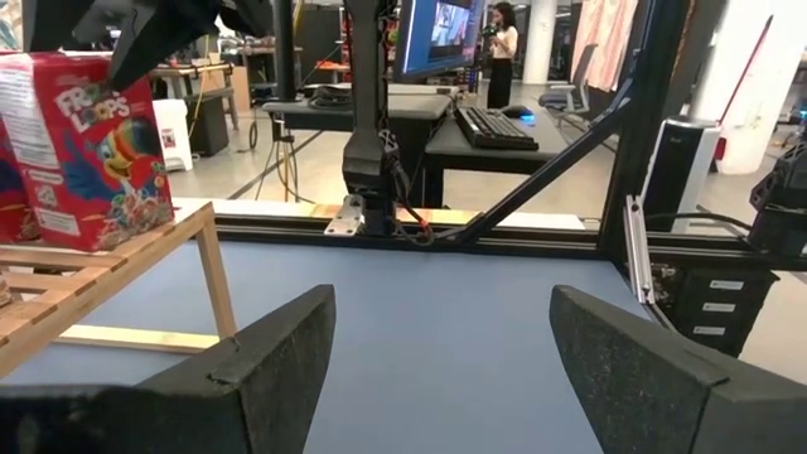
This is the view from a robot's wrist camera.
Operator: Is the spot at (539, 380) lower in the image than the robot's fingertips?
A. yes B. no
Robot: A
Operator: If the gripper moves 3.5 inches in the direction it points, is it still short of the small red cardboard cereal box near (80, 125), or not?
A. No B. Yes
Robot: B
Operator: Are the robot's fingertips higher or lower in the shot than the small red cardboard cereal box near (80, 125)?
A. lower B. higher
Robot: A
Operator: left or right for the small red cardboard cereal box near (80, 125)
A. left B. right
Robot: A
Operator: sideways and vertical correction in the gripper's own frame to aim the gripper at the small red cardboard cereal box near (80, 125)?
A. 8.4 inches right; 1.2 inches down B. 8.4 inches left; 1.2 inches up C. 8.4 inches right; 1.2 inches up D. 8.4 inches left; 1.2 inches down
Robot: B
